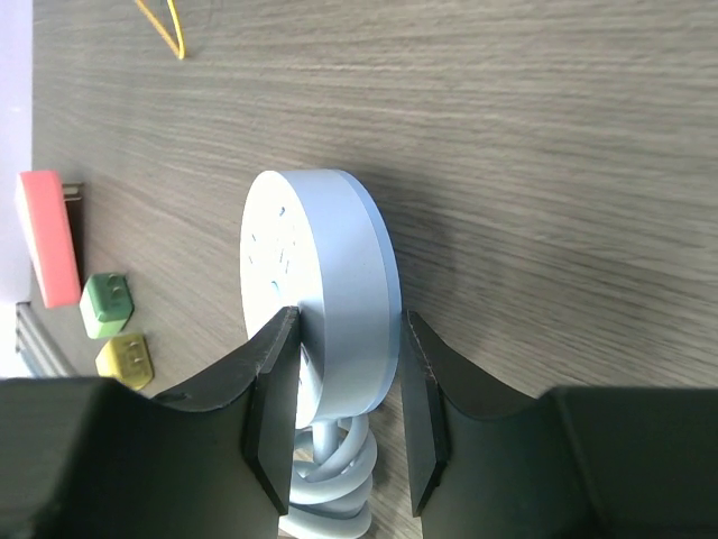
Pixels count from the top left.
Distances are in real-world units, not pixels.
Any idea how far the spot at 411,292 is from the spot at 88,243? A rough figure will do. Somewhere around 386 millimeters.
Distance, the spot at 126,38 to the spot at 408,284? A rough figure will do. The distance is about 328 millimeters.
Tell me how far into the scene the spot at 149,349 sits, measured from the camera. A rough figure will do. It's 353 millimeters away.
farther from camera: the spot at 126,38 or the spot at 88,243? That's the spot at 88,243.
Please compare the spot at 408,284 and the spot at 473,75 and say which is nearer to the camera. Going with the spot at 473,75.
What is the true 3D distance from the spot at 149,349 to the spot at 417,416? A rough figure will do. Roughly 313 millimeters in a straight line.
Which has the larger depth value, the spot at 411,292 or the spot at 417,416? The spot at 411,292 sits farther back.
